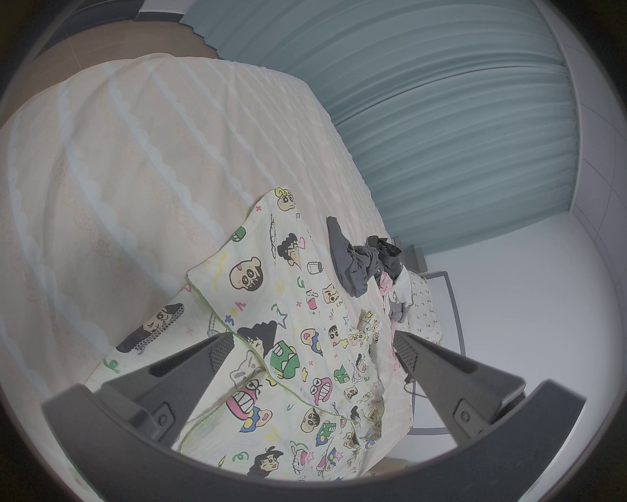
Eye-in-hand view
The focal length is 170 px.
Which is the closer of the two, the surface at (176, 246) or the surface at (322, 276)? Pretty sure it's the surface at (176, 246).
For this image, determine the depth of the surface at (359, 144). In centimetres, please. Maybe 112.0 centimeters.
The surface at (308, 358) is how far from the camera? In centimetres, please. Depth: 23.4 centimeters.
Okay, the surface at (197, 243) versus the surface at (287, 351): which one's closer to the camera? The nearer one is the surface at (197, 243).
What's the distance from my viewpoint to the surface at (225, 346)? In centimetres, please. It's about 7.9 centimeters away.
Measure how far the surface at (322, 276) and the surface at (225, 346) are from each other. In centimetres, please. Best guess: 25.2 centimeters.
